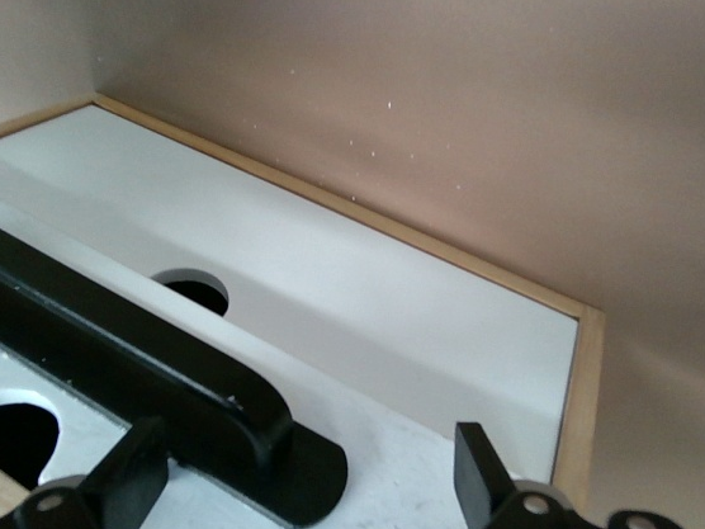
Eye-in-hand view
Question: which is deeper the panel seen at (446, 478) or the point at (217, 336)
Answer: point at (217, 336)

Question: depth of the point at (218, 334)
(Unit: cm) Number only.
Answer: 19.2

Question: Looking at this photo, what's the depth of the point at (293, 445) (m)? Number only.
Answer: 0.158

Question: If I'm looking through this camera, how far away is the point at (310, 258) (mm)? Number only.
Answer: 242

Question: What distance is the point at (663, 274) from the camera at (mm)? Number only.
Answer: 220

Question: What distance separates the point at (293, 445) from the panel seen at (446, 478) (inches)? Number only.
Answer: 2.1

